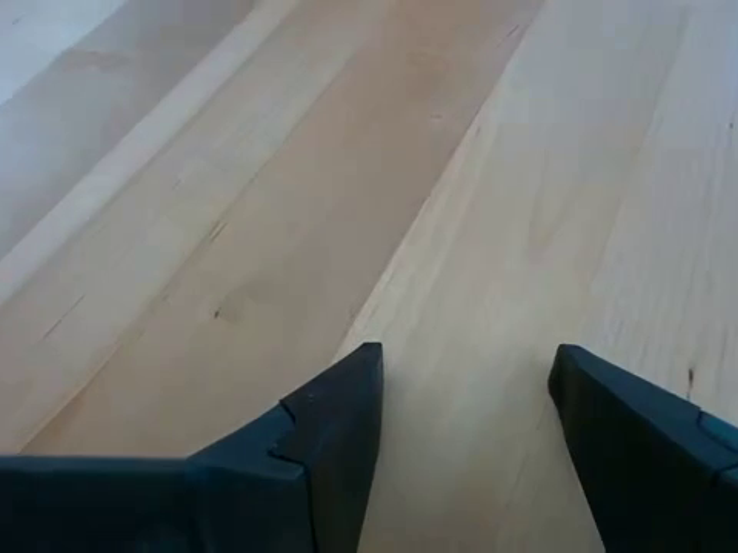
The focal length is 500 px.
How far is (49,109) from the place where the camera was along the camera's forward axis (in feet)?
0.547

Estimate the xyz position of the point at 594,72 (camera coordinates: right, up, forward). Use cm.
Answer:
(7.1, 6.4, 15.1)

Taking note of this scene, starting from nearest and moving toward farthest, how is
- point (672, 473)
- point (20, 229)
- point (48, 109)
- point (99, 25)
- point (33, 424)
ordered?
point (672, 473)
point (33, 424)
point (20, 229)
point (48, 109)
point (99, 25)

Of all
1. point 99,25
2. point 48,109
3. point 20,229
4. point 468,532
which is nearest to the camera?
point 468,532

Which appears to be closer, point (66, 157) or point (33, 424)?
point (33, 424)

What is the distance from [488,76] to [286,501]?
0.464 ft

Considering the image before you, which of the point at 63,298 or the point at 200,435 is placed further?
the point at 63,298

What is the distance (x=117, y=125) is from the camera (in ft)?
0.525

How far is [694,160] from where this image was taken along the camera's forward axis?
0.428ft

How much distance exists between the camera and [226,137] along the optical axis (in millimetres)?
153

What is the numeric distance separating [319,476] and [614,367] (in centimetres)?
5.6

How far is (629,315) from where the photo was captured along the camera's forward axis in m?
0.110

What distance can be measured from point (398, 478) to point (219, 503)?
0.211 feet

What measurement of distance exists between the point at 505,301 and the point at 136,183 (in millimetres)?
108

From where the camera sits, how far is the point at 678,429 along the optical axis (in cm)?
6.3

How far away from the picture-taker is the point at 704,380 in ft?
0.331

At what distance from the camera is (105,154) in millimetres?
154

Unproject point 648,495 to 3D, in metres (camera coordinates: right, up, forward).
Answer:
(0.039, -0.031, 0.065)

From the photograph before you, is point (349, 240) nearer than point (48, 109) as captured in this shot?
Yes

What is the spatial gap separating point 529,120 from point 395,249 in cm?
5.9

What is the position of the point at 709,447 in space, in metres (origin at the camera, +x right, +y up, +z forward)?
(0.042, -0.021, 0.058)

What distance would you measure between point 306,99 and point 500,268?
0.272 feet

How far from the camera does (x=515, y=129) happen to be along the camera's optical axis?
14.3 centimetres
